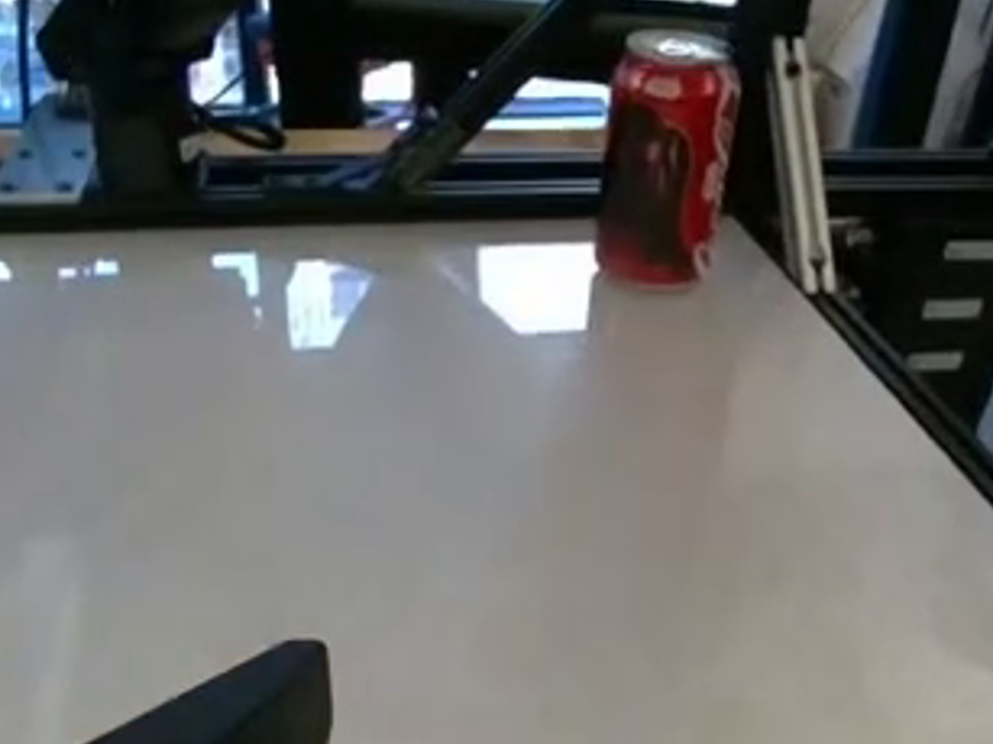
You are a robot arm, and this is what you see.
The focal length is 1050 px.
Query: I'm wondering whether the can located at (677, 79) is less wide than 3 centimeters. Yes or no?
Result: no
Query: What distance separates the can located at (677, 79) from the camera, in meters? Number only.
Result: 0.512
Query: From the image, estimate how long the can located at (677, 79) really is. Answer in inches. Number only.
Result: 5.0
